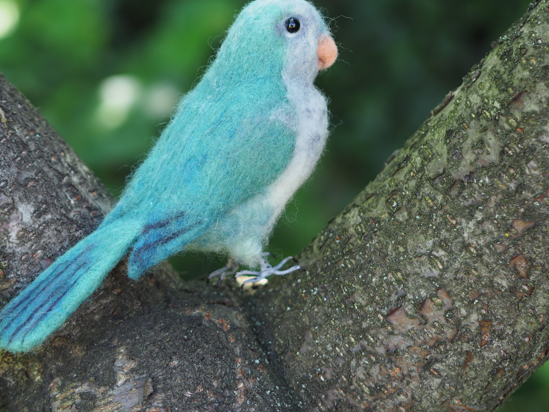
Depth to the turquoise felted parrot located at (206, 168), please.
A. 15.8 centimeters
B. 10.3 centimeters
C. 24.2 centimeters
D. 36.9 centimeters
C
Not the length, the width: how wide is the turquoise felted parrot located at (206, 168)?
A. 9.6 centimeters
B. 5.5 centimeters
C. 16.6 centimeters
D. 28.9 centimeters
B
